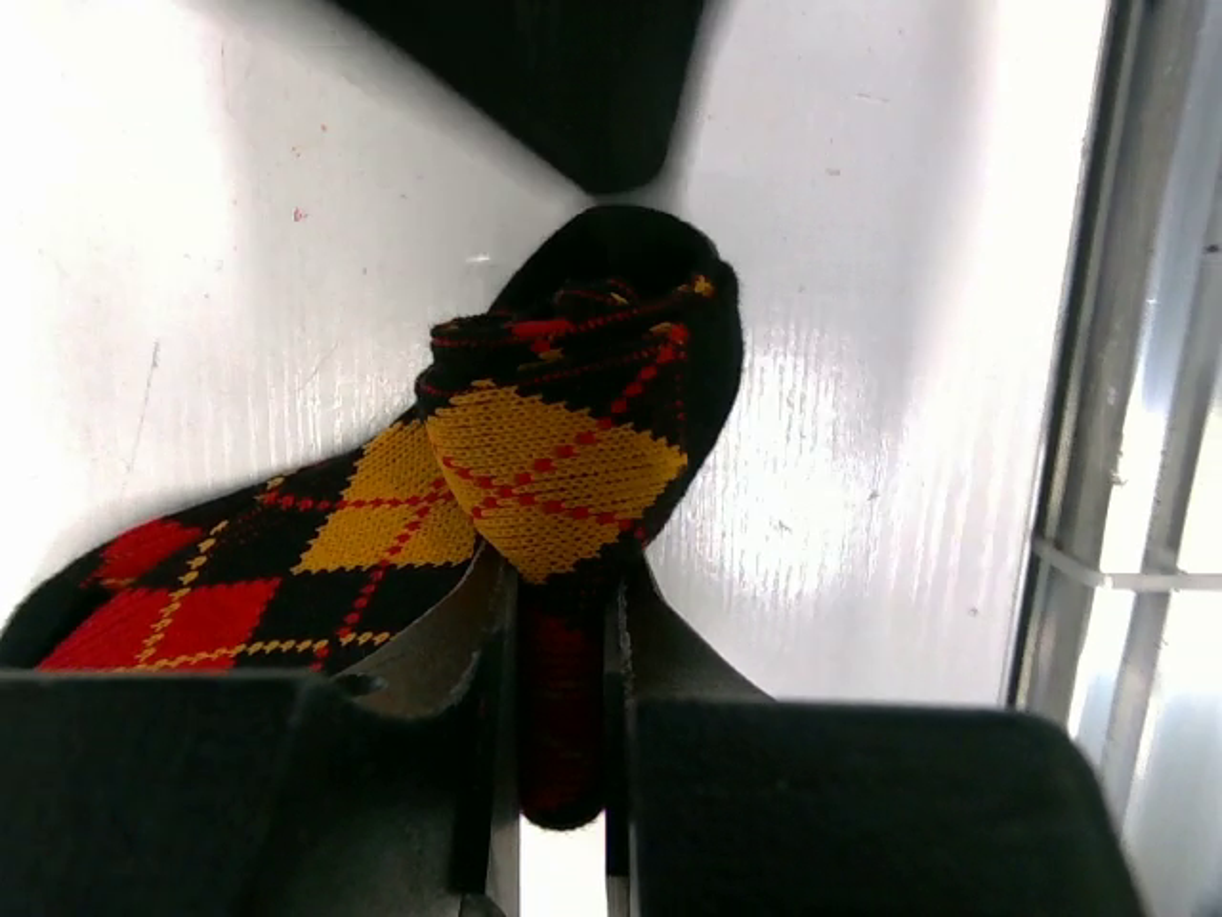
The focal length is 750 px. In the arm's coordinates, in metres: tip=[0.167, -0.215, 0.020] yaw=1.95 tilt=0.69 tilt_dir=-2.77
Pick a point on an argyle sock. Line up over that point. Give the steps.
Argyle sock: at (566, 419)
Where the gripper would land: (578, 552)
Offset right in the image ≈ 0.000 m
Offset up in the image ≈ 0.031 m
Image right, in the arm's axes = (cos(yaw), sin(yaw)) = (cos(1.95), sin(1.95)) = (-0.370, 0.929)
Image up, in the arm's axes = (-sin(yaw), cos(yaw)) = (-0.929, -0.370)
Move = offset right * image right + offset up * image up = 0.000 * (-0.370, 0.929) + 0.031 * (-0.929, -0.370) = (-0.029, -0.011) m
Target = tip + move = (0.167, -0.215) + (-0.029, -0.011) = (0.138, -0.226) m
Distance to move = sqrt((-0.029)^2 + (-0.011)^2) = 0.031 m
Already lined up (within 0.02 m)? 0.031 >= 0.02, so no
